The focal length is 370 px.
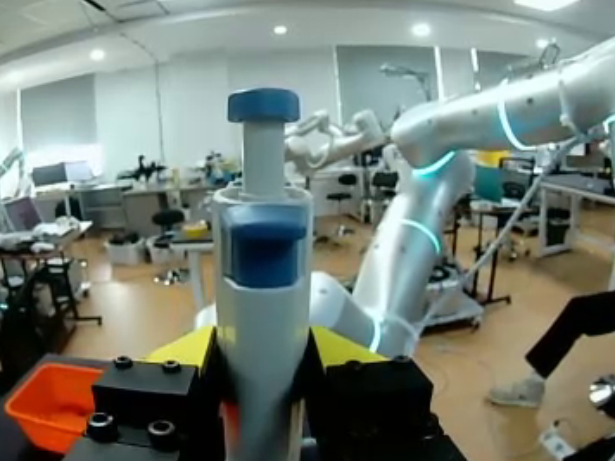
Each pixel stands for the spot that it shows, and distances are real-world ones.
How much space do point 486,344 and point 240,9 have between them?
3573 millimetres

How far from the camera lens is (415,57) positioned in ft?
16.352

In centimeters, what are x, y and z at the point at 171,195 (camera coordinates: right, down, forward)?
(-155.5, -38.4, 401.3)

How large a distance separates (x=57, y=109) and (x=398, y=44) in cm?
541.7

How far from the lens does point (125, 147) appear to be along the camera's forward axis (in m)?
4.873

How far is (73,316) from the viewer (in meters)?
2.275

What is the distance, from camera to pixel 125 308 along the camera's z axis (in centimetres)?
255.2

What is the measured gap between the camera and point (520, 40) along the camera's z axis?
167.13 inches

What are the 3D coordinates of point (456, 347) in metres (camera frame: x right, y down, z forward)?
(0.886, 0.698, 1.960)

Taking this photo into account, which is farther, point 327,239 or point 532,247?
point 327,239

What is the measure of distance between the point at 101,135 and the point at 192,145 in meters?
1.497

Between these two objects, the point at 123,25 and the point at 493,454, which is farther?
the point at 123,25

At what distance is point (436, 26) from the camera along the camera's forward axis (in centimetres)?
392.4

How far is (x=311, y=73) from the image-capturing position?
4.899 metres

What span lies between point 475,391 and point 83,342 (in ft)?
7.589

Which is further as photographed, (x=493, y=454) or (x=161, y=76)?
(x=161, y=76)

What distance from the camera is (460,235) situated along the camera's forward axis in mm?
3984
